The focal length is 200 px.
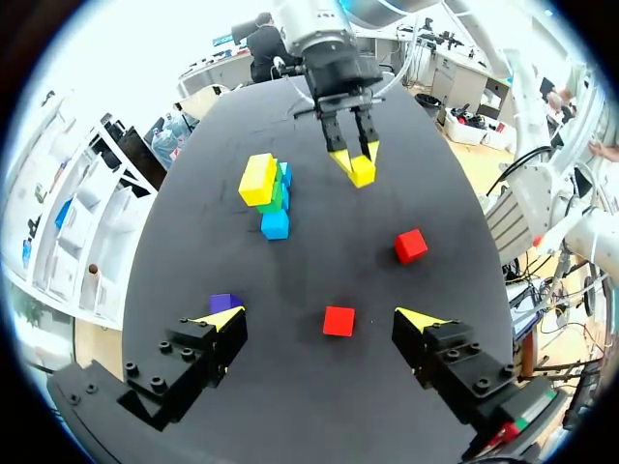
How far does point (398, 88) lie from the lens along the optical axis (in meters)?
0.492

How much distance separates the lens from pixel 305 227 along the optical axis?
287mm

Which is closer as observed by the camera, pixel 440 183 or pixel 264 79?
pixel 440 183

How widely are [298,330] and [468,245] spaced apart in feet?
0.885

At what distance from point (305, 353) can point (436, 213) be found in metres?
0.272

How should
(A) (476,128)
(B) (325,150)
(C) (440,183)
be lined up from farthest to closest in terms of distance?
(A) (476,128), (B) (325,150), (C) (440,183)

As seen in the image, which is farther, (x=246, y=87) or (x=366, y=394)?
(x=246, y=87)

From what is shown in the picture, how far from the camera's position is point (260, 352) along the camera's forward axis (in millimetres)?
214

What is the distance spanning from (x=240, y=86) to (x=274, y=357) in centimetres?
204.3

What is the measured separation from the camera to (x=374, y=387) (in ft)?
0.597

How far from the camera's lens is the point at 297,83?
55.3 cm

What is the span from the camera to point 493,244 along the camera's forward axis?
0.786ft

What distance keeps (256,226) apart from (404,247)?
0.210m

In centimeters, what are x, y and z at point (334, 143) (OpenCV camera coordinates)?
(2.0, -12.3, 24.9)

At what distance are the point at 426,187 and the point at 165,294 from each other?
47.1 cm

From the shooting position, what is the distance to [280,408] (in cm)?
17.7

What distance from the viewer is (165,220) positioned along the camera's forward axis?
331mm

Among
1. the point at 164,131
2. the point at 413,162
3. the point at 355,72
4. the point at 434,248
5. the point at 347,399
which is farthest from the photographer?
the point at 164,131

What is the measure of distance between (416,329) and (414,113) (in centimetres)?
52.8

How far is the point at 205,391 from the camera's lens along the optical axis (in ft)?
0.612

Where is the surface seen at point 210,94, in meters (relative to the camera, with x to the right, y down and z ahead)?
(-0.836, -1.096, 1.121)

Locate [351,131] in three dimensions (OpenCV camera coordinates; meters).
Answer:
(0.068, -0.218, 0.383)
